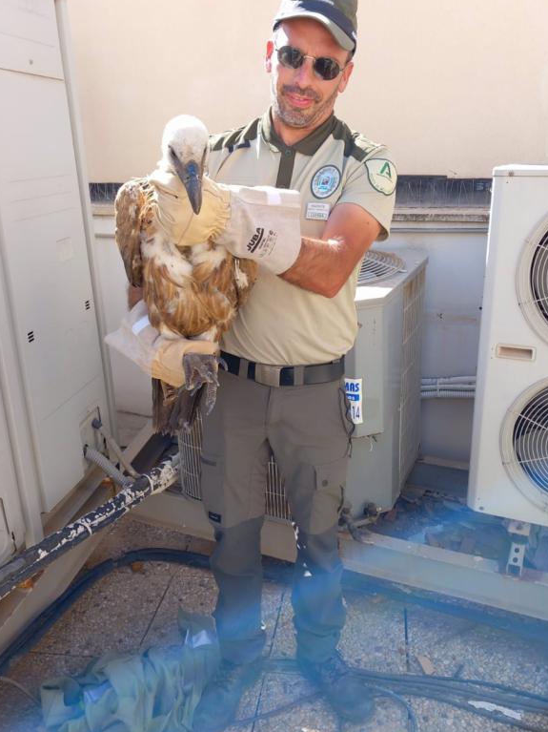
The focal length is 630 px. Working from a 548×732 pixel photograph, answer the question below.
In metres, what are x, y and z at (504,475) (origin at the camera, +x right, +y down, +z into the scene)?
(0.76, 0.36, 2.08)

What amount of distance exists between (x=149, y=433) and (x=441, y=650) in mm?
1508

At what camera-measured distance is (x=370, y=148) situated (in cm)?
180

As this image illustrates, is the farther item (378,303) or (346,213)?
(378,303)

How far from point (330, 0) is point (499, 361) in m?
1.15

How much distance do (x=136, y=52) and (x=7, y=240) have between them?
1812 millimetres

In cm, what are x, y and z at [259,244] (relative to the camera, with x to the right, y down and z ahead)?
(-3, -29, 153)

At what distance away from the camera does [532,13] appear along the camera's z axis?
8.42 ft

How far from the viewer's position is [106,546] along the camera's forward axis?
2845mm

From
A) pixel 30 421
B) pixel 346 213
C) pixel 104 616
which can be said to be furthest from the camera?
pixel 104 616

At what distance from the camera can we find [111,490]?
252cm

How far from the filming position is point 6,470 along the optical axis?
196 centimetres

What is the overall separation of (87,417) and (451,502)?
1.68 m

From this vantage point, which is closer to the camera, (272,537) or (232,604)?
(232,604)

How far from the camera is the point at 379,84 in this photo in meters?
2.85

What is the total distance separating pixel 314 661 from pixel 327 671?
5 cm

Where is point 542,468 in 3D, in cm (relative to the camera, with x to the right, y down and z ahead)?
(87, 33, 206)

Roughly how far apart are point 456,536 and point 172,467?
122 centimetres

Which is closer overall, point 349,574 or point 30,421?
point 30,421

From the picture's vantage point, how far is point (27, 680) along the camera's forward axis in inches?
85.5

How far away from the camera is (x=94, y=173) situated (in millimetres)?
3504

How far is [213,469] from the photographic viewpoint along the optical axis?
201cm

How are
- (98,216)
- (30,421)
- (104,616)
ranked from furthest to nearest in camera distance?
1. (98,216)
2. (104,616)
3. (30,421)
